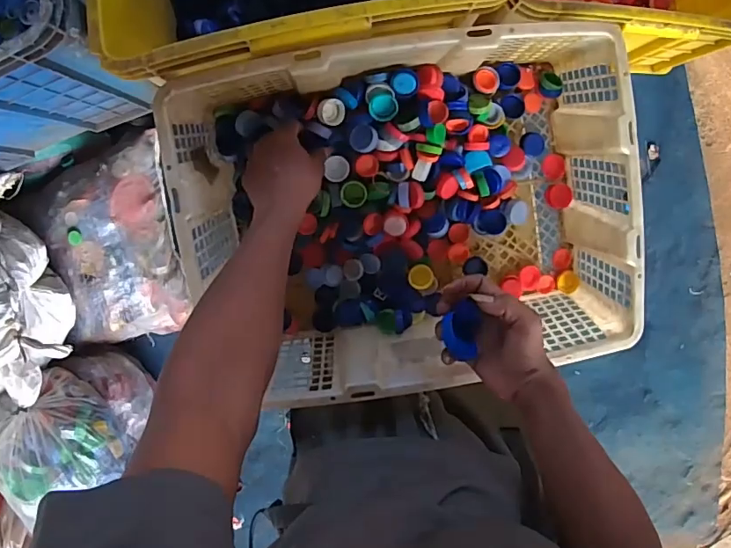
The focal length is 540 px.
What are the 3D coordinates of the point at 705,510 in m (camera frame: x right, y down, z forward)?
(1.199, 0.836, 1.486)

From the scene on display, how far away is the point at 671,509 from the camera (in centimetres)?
146.4

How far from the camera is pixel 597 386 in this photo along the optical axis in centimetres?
140.2

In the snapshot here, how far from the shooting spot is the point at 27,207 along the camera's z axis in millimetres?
1002

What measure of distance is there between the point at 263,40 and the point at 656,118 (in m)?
1.264

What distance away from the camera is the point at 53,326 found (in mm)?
982

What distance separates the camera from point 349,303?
68.4cm

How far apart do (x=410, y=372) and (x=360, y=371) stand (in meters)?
0.055

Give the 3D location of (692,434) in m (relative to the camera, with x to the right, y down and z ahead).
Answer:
(1.043, 0.515, 1.438)

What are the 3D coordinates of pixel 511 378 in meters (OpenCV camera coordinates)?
(0.140, 0.101, 0.498)

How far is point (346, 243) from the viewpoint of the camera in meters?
0.657

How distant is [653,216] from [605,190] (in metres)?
0.964

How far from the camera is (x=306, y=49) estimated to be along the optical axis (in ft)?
1.562

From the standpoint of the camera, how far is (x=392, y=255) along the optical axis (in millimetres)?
670

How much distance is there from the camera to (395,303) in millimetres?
665
